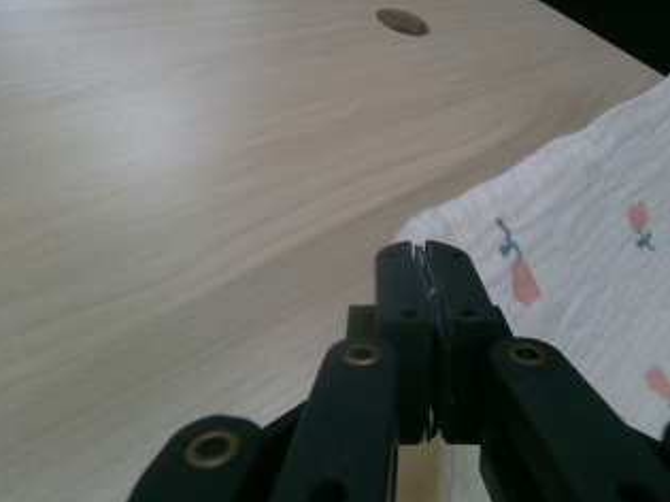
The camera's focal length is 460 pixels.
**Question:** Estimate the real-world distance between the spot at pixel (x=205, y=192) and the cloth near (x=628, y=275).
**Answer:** 20.3 cm

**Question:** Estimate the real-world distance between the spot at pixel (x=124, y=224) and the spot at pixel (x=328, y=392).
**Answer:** 16.8 cm

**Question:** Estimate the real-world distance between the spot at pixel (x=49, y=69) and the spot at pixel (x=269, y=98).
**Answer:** 11.7 cm

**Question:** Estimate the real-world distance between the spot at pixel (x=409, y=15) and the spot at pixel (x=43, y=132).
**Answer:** 32.1 cm

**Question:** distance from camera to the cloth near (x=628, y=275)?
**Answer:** 20.4 cm

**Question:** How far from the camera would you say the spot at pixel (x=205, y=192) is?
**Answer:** 22.4 cm

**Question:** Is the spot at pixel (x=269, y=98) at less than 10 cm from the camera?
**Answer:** No

